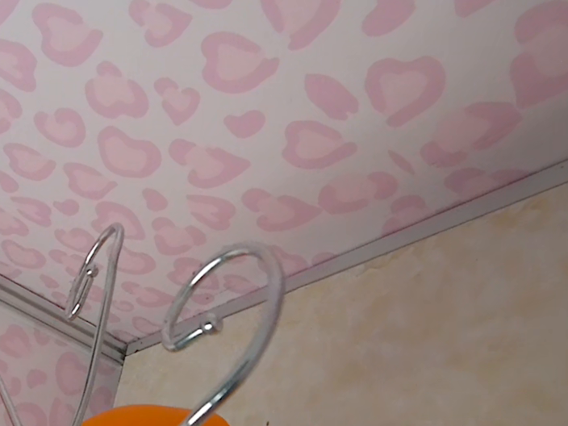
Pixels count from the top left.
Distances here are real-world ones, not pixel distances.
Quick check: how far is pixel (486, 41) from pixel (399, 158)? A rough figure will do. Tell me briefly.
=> roughly 12 cm
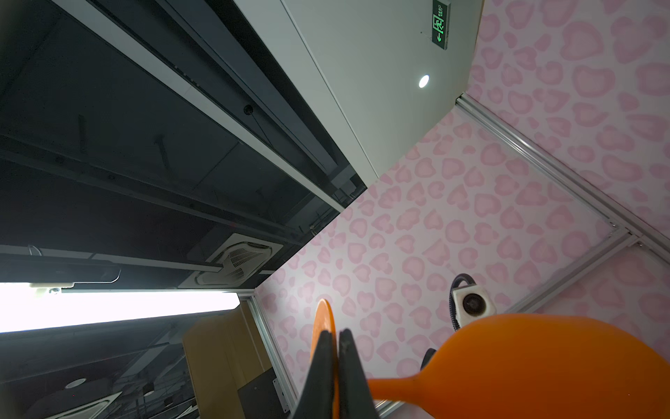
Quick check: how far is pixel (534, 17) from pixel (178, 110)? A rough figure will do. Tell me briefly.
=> roughly 251 cm
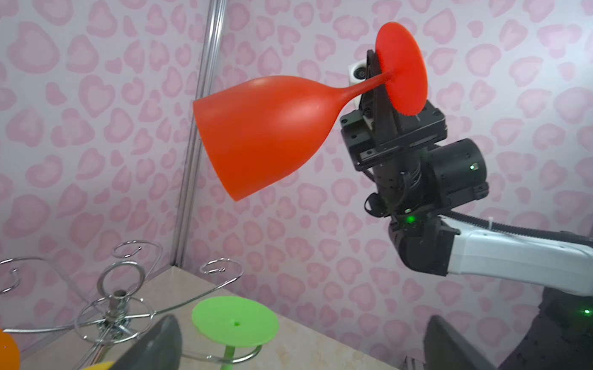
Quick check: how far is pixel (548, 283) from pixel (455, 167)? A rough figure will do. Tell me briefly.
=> roughly 17 cm
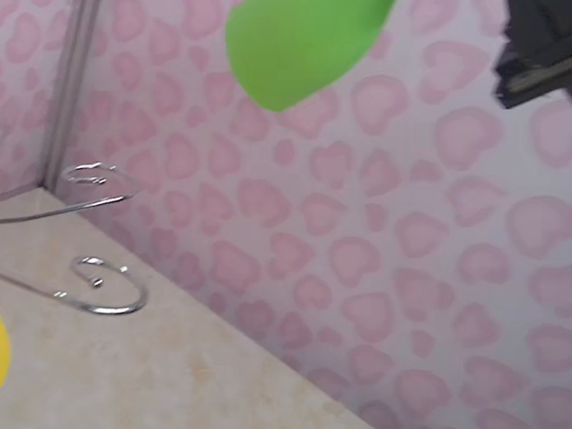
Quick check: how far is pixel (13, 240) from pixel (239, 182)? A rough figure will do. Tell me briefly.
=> roughly 35 cm
